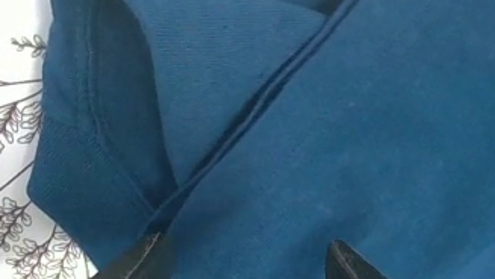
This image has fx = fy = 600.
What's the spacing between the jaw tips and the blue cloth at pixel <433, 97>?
~8.0 centimetres.
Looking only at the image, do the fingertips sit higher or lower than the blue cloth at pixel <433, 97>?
Lower.
